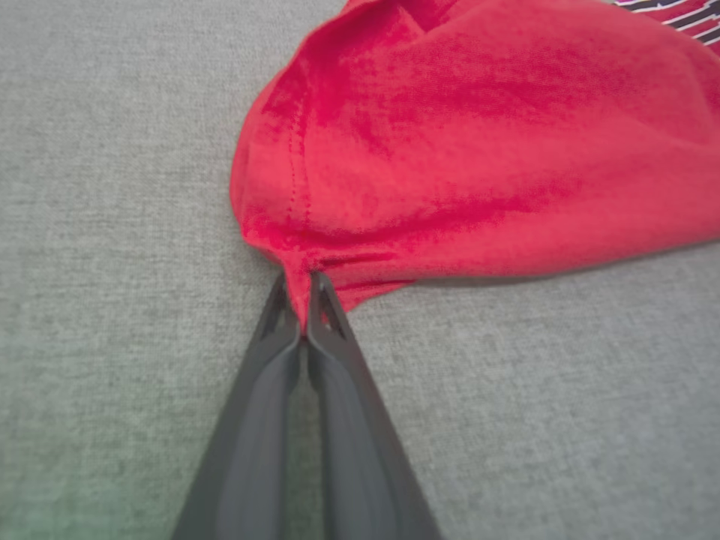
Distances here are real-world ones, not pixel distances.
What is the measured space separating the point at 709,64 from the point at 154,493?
0.245 m

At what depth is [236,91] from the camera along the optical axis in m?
0.131

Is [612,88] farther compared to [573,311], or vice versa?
[612,88]

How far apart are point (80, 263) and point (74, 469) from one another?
0.049 m

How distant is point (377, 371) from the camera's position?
97 mm

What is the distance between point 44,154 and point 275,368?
0.333ft

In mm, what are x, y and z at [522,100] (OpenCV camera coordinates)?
(56, -59, 133)

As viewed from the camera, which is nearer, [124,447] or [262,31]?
[124,447]

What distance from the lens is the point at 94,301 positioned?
0.277ft

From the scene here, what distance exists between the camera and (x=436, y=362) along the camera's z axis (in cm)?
10.2

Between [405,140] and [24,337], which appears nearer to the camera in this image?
[24,337]

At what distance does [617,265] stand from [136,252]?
154mm

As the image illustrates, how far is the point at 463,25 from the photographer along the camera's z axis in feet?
0.416

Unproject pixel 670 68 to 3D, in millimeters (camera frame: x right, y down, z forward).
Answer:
(120, -78, 150)

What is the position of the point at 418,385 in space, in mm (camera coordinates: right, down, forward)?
(15, 30, 98)

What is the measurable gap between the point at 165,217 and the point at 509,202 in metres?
0.105

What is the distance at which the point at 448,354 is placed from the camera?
10.4cm

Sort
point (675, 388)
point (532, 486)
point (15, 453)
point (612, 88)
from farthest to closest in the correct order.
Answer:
point (612, 88) → point (675, 388) → point (532, 486) → point (15, 453)

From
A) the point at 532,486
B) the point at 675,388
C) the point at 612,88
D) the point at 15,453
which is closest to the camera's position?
the point at 15,453

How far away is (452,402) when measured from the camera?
9.8 centimetres

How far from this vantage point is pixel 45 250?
8.6 cm

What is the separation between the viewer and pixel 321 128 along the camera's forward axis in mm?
118

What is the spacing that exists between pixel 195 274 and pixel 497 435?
8.8 centimetres
